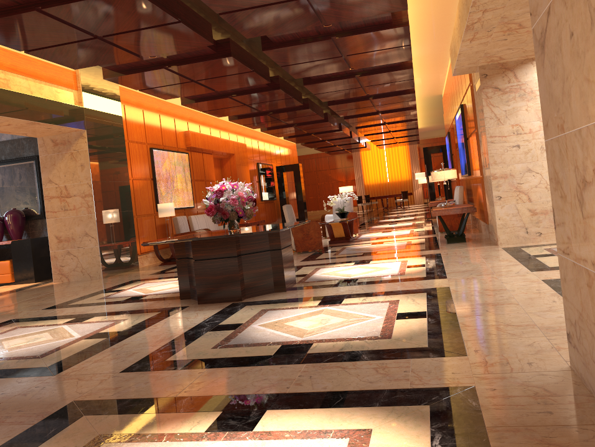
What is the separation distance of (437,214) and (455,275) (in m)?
3.17

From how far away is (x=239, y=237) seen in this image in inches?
243

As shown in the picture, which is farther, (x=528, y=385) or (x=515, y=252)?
(x=515, y=252)

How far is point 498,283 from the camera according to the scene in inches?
212

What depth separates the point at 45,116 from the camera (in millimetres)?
9024

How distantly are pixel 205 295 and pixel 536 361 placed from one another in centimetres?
389

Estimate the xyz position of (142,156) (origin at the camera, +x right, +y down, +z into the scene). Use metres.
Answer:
(-3.42, -1.47, 12.14)

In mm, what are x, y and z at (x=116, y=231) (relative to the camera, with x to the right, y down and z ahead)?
(-3516, 153, 10793)

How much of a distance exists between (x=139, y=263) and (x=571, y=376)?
33.1 feet

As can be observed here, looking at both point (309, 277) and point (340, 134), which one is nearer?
point (309, 277)

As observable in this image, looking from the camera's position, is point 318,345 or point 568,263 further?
point 318,345

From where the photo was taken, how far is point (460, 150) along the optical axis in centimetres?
1254

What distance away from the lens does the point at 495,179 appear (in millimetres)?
8272

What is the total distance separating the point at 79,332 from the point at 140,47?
387 centimetres

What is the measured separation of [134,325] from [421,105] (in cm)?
1820

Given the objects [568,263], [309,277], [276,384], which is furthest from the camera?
[309,277]

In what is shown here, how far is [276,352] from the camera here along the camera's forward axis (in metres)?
3.87

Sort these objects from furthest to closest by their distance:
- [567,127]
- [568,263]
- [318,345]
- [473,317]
[473,317] → [318,345] → [568,263] → [567,127]

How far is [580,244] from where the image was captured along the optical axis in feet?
8.02

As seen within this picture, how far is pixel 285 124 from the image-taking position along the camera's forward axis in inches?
666

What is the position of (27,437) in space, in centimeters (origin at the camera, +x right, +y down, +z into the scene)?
(-135, 107, 284)

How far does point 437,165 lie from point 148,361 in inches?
1180

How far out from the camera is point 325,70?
9743 millimetres
